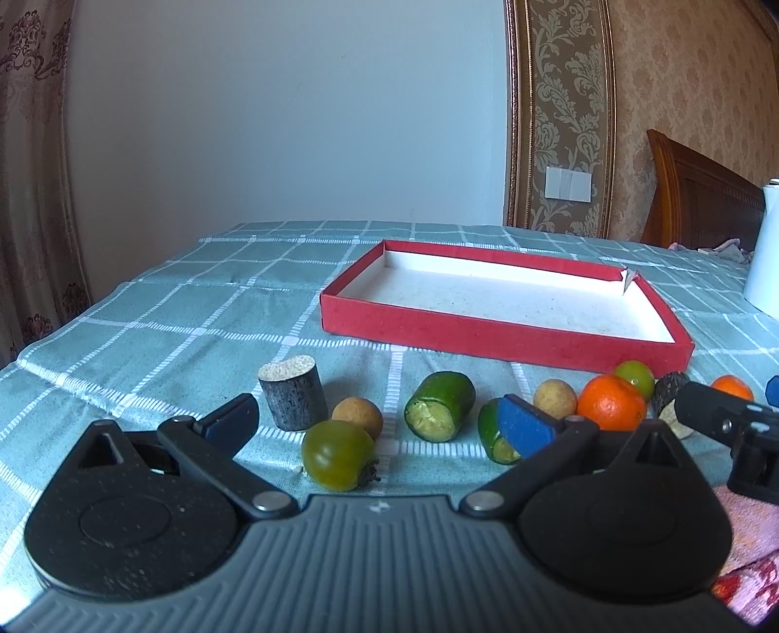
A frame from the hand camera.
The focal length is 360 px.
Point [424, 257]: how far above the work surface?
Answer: 2 cm
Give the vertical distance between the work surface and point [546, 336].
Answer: 3 cm
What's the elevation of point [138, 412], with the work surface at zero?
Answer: 0 cm
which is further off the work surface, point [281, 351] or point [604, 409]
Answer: point [604, 409]
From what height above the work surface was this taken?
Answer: 15 cm
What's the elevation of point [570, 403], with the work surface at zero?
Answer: 2 cm
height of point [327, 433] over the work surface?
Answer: 3 cm
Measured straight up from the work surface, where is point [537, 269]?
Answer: 2 cm
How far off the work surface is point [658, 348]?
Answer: 3 cm
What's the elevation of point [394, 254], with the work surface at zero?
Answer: 2 cm
